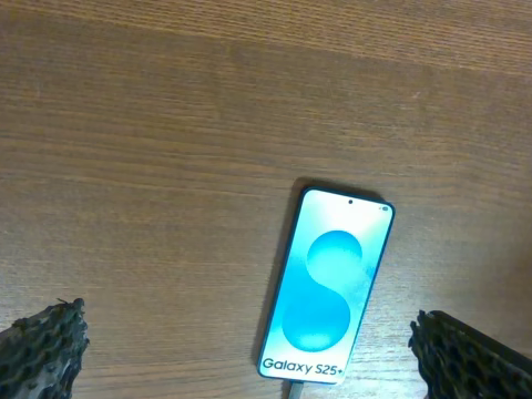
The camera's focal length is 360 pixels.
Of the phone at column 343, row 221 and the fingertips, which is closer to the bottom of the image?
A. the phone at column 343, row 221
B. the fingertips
B.
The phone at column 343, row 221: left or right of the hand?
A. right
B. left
A.
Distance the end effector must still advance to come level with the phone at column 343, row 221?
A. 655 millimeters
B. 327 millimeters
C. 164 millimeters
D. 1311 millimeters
C.
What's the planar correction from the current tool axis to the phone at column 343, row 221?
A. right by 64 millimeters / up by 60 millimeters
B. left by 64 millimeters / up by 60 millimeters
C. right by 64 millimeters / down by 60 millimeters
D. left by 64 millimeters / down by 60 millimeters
C.
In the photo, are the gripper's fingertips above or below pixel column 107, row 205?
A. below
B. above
A.
